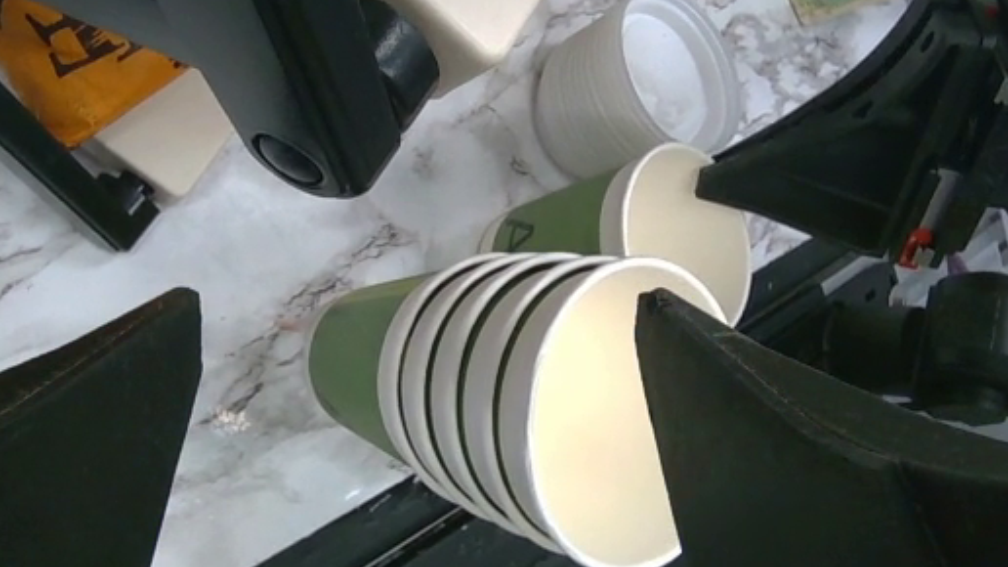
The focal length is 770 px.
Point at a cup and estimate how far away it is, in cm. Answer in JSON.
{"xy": [565, 333], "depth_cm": 21.9}
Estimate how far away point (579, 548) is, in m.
0.198
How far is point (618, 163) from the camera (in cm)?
40.0
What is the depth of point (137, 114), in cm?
28.7
